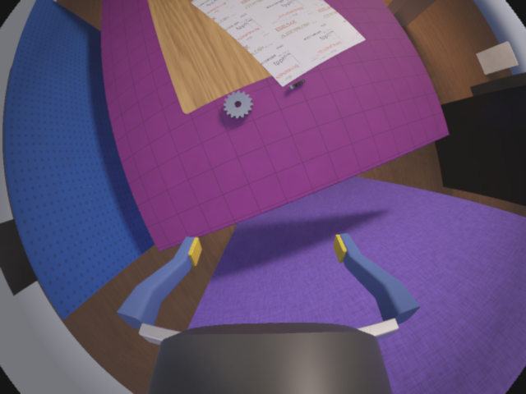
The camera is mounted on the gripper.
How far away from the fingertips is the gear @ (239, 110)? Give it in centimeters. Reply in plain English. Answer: The gap between the jaw tips and the gear @ (239, 110) is about 22.8 centimeters.
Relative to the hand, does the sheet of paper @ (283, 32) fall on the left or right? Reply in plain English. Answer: With respect to the fingers, the sheet of paper @ (283, 32) is located on the right.
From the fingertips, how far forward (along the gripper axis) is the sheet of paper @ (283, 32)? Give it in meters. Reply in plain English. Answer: Projected onto the approach axis, the distance from the fingertips to the sheet of paper @ (283, 32) comes to 0.277 meters.
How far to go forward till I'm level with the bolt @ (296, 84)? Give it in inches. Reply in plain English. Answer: The bolt @ (296, 84) lies ahead of the gripper tips, along the gripper axis, by 9.2 inches.
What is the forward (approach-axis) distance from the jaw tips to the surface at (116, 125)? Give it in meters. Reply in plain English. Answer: The along-axis distance from the fingertips to the surface at (116, 125) works out to 0.233 meters.
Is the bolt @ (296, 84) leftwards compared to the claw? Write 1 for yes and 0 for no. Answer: 0
